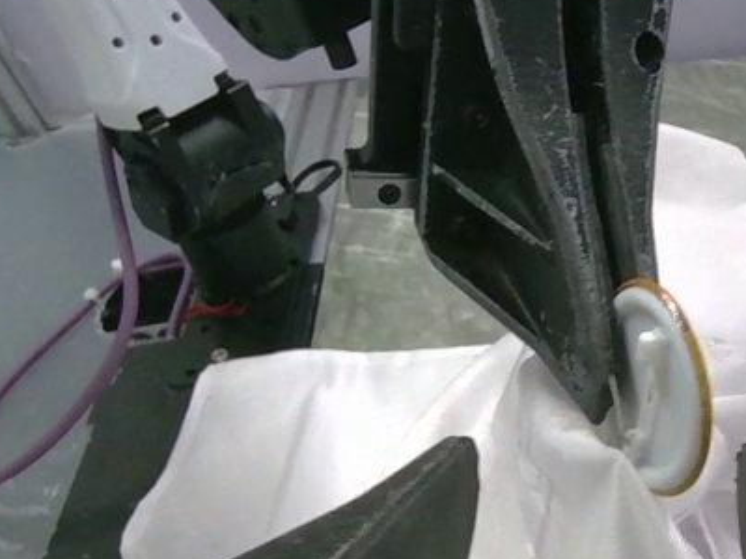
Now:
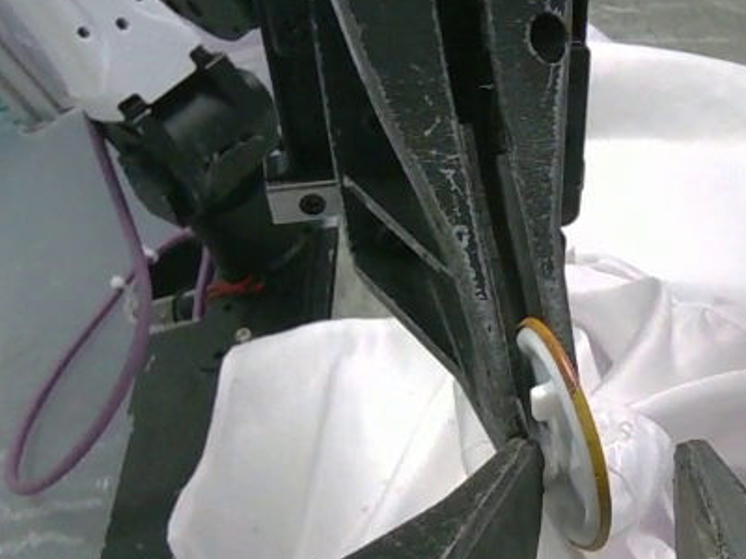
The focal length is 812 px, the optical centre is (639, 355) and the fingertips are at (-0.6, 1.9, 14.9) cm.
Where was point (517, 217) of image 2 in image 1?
[618, 196]
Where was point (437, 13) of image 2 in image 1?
[561, 19]
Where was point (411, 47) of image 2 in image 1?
[537, 43]
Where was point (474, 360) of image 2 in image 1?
[571, 320]
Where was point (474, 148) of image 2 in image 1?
[584, 134]
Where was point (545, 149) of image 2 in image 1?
[643, 144]
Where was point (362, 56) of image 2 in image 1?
[496, 45]
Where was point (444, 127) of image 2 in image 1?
[560, 114]
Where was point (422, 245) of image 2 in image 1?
[516, 222]
